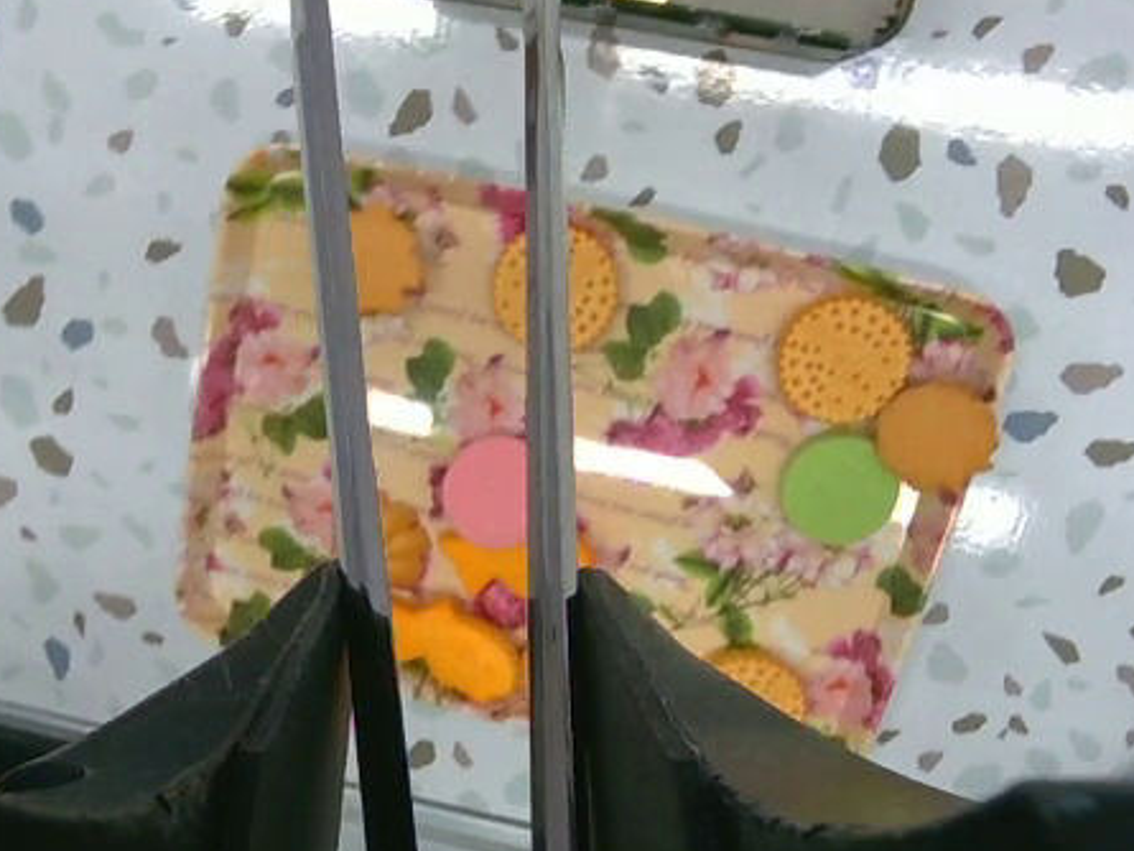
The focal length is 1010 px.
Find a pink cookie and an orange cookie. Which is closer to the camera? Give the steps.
Pink cookie: pixel (485, 487), depth: about 39.8 cm
Orange cookie: pixel (847, 347), depth: about 36.1 cm
Comparison: 36.1 < 39.8
Closer to the camera: orange cookie
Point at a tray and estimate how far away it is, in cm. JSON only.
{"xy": [689, 431], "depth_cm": 38.8}
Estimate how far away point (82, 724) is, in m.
0.48
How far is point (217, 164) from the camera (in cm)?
39.1
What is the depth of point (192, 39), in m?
0.38
